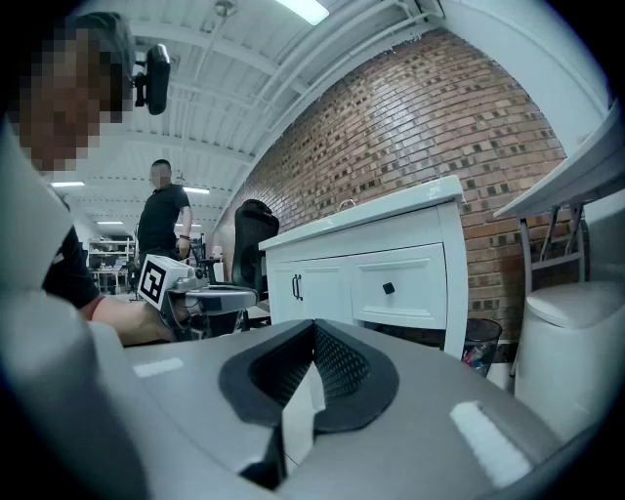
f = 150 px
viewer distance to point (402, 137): 68.6 centimetres.
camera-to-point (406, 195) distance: 31.9 centimetres.
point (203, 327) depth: 19.5 centimetres.
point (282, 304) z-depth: 82.8 centimetres.
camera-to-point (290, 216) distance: 153.7 centimetres.
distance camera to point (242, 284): 98.9 centimetres.
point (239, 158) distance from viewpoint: 240.2 centimetres.
